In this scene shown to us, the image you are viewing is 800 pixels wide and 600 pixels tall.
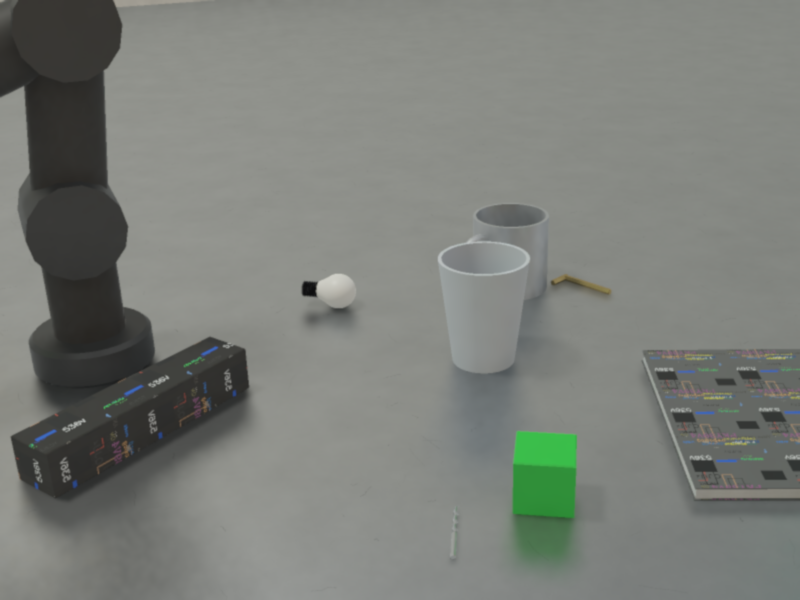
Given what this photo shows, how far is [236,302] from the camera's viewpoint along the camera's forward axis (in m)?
1.093

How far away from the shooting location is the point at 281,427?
0.856 metres

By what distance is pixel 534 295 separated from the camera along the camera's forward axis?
42.51 inches

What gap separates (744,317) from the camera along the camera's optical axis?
1.021 metres

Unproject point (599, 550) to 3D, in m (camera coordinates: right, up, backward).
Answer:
(0.134, -0.169, -0.697)

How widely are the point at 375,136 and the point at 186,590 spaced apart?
3.664 ft

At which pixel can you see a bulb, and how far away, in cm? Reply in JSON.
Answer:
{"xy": [331, 290], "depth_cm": 105.1}

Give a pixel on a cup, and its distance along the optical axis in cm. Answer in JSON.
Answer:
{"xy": [483, 302], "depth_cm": 89.4}

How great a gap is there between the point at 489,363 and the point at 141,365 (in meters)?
0.318

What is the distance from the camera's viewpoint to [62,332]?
933mm

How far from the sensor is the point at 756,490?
741 mm

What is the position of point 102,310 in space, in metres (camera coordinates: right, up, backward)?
(-0.267, -0.009, -0.929)

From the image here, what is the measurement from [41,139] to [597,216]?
70.3 centimetres

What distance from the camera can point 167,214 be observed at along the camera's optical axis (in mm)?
1361

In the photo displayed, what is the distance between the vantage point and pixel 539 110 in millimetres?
1813

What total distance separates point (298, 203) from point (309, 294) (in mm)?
340

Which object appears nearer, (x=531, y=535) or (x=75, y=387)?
(x=531, y=535)

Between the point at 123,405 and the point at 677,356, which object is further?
the point at 677,356

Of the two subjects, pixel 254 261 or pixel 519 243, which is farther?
pixel 254 261
